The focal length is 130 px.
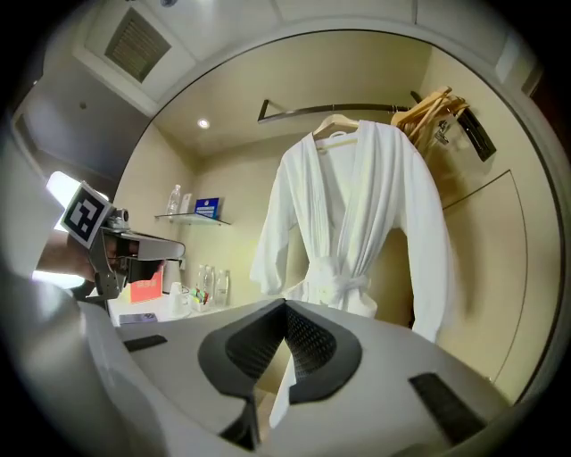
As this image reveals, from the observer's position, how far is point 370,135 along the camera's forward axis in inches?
12.99

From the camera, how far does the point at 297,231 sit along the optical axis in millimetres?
676

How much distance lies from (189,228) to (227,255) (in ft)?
1.54

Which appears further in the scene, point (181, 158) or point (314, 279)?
point (181, 158)

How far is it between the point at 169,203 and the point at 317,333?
104.3cm

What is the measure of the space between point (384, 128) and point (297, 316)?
1.758 ft

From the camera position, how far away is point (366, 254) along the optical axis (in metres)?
0.29

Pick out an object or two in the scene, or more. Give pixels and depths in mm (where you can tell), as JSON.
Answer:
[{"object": "wooden hanger", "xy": [335, 120]}, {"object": "dark rail", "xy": [303, 112], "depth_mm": 479}]

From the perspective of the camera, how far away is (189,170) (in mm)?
996

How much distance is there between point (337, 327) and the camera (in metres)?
0.07

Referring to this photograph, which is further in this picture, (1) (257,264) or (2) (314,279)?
(1) (257,264)

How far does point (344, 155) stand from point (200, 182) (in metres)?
1.12

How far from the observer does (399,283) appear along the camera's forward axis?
19.19 inches

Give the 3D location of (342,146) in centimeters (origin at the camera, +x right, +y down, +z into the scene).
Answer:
(19.8, -30.0, 41.5)

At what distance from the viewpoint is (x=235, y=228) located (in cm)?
79.4

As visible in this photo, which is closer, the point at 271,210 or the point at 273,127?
the point at 271,210

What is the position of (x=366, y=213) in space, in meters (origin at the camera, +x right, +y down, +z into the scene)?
(0.193, -0.043, 0.299)

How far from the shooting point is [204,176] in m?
1.00
